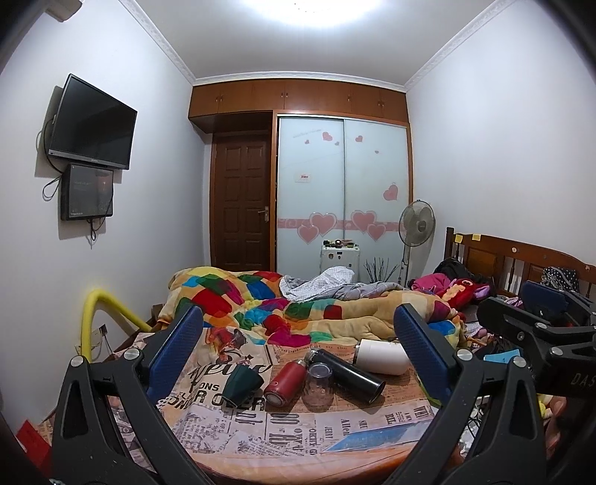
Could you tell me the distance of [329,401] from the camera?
412 millimetres

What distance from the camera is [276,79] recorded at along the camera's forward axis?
2.11 metres

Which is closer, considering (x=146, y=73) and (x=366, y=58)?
(x=146, y=73)

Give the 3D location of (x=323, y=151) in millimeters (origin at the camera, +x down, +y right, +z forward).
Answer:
(-934, 261, 2286)

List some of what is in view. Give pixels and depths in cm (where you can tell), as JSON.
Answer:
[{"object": "white flask", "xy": [382, 356], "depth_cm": 46.9}, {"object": "yellow rail", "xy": [97, 295]}, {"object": "patchwork quilt", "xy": [298, 310], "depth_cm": 102.3}, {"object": "black flask", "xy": [345, 373], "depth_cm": 43.9}, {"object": "bed", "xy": [261, 429], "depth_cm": 33.2}, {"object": "clear glass cup", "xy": [317, 384]}]

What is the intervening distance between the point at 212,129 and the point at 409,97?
8.241ft

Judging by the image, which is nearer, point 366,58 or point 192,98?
point 366,58

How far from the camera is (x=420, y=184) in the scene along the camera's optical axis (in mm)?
2147

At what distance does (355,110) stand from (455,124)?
114.5 cm

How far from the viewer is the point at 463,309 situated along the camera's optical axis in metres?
0.98

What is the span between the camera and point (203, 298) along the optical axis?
90.7 cm

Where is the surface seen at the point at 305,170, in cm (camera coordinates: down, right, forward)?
(-72.5, 7.5, 231.5)

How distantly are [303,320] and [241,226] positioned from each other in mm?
2212

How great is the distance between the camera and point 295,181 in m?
2.33

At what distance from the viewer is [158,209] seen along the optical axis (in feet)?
5.86

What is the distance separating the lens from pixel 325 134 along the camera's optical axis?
7.417 ft

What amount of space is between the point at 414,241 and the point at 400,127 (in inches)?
54.06

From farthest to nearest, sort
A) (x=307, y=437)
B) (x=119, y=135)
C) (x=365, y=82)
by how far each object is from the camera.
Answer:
(x=365, y=82) > (x=119, y=135) > (x=307, y=437)
